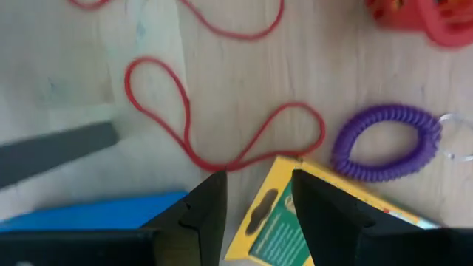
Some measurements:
(1) Required end-effector translation to the red basket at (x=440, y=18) in centimetres?
Solution: Right: 5.2 centimeters, up: 6.4 centimeters, back: 1.6 centimeters.
(2) Is the purple coil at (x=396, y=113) positioned to the left or right of the gripper in this frame?
Solution: Right.
(3) Quick one: gripper-relative move to the green label, all three components in centimetres?
Solution: Right: 1.7 centimeters, down: 6.8 centimeters, forward: 2.6 centimeters.
(4) gripper pushed 5 centimeters where it points... still short of the purple coil? Write 1 for yes and 0 for no.
Solution: 0
(5) According to the camera on the gripper, do we move up or down to point at the purple coil?
Solution: Up.
